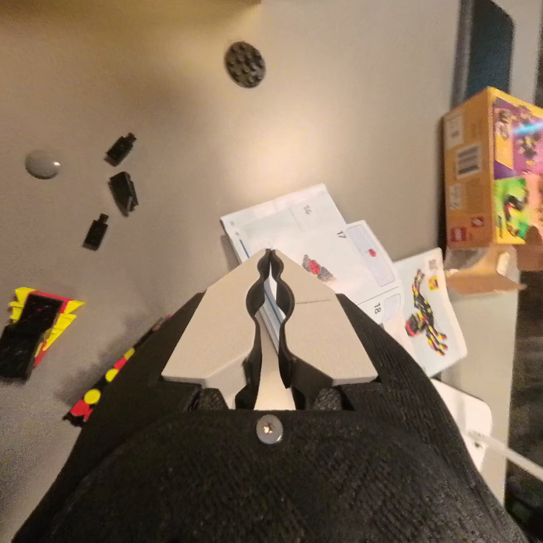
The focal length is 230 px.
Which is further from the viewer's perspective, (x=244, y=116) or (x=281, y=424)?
(x=244, y=116)

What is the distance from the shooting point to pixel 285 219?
0.20 meters

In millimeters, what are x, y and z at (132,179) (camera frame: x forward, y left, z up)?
(159, 97, 64)

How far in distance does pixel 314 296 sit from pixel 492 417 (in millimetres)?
409

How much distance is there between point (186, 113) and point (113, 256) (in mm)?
118

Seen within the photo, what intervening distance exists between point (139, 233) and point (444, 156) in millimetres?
330

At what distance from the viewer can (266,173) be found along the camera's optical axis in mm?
194

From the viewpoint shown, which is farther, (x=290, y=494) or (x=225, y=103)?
(x=225, y=103)

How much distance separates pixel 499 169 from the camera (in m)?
0.23

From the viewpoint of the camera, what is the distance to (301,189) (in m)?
0.21

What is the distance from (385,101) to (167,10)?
20.8 centimetres

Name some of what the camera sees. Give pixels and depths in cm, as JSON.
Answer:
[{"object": "yellow lego box", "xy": [490, 173], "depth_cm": 22.7}, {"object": "pale table", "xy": [182, 123], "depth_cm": 16.9}, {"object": "grey round dish", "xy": [42, 164], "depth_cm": 14.0}, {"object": "open instruction booklet", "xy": [296, 229], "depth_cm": 19.9}, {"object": "round black studded plate", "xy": [245, 64], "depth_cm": 18.3}]

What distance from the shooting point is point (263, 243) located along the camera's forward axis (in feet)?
0.61

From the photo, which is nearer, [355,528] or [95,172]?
[355,528]

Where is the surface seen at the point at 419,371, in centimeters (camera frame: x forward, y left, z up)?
(6.6, -4.3, -2.9)

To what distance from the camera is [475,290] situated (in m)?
0.27

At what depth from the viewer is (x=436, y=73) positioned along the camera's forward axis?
0.865 ft

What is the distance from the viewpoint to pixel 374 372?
0.216 ft
